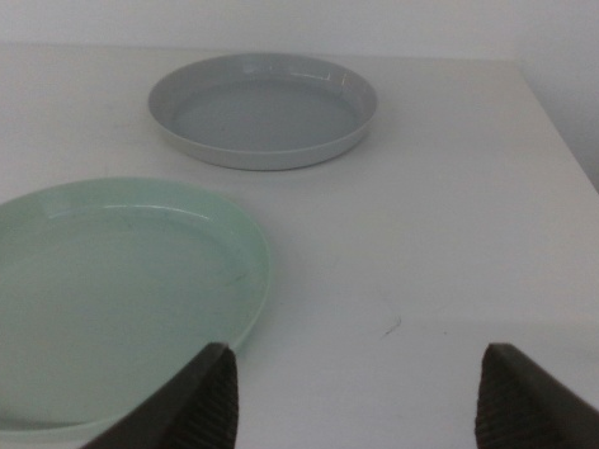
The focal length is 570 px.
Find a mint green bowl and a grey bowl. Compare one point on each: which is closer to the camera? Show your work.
Mint green bowl: pixel (76, 298), depth ≈ 30.9 cm
Grey bowl: pixel (264, 108), depth ≈ 50.6 cm
Depths: 30.9 < 50.6
Closer to the camera: mint green bowl
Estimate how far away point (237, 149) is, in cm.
44.6
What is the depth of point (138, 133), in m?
0.459
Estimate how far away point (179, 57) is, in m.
0.590
